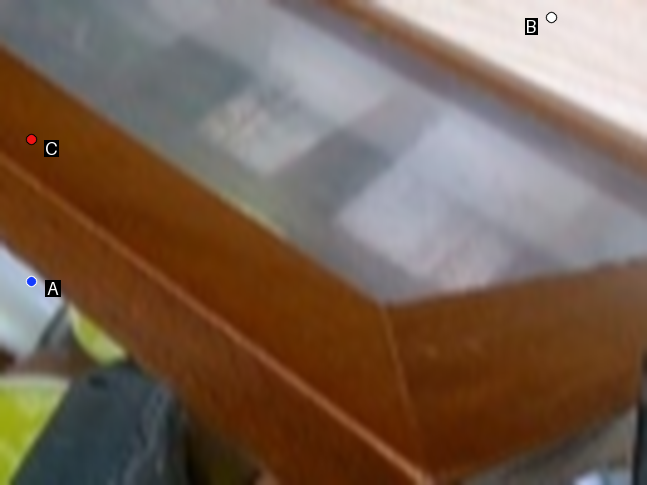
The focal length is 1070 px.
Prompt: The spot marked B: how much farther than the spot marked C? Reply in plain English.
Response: Around 29.4 centimeters deeper.

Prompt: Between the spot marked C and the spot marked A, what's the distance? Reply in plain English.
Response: Estimated: 15.2 centimeters.

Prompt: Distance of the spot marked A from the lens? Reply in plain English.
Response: Estimated at 25.8 centimeters.

